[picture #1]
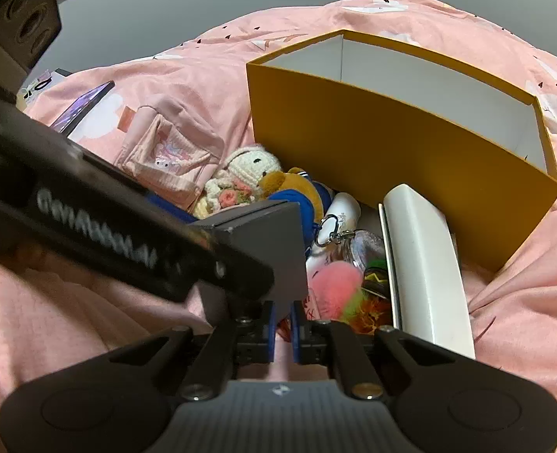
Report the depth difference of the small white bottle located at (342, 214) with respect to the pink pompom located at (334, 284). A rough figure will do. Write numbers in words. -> Forty-four millimetres
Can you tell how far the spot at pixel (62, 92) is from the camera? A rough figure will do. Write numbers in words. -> Two hundred eighty-one millimetres
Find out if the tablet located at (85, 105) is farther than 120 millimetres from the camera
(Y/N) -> Y
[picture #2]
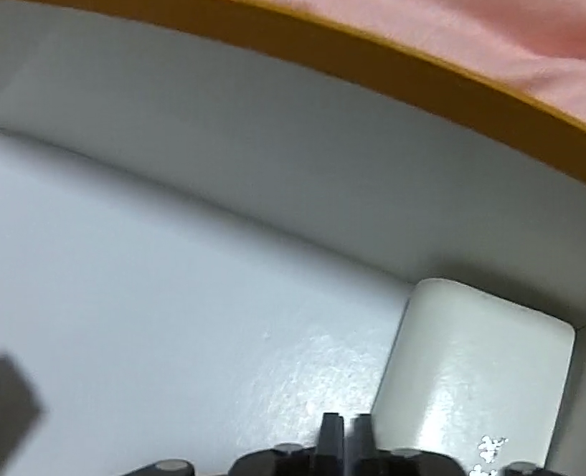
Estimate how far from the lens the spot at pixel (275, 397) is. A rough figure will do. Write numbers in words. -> One hundred fifty-nine millimetres
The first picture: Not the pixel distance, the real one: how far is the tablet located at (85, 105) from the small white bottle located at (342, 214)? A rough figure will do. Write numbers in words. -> Three hundred four millimetres
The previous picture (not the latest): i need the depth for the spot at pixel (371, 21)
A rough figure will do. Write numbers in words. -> Four hundred forty-eight millimetres
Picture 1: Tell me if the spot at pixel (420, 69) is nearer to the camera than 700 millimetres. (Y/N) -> Y
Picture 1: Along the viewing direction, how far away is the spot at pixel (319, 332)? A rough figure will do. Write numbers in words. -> Eighty-eight millimetres
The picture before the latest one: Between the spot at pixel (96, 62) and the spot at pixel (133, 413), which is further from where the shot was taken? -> The spot at pixel (96, 62)
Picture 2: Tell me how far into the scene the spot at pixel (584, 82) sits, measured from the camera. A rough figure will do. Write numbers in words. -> One hundred seventy-one millimetres
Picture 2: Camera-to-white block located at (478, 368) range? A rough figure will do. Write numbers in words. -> One hundred thirty-eight millimetres
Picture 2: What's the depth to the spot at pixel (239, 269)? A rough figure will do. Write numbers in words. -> One hundred seventy-five millimetres
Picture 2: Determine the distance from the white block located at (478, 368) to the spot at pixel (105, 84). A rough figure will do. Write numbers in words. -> One hundred thirty-three millimetres
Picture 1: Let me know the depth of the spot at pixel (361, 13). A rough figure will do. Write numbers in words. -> Four hundred sixty millimetres
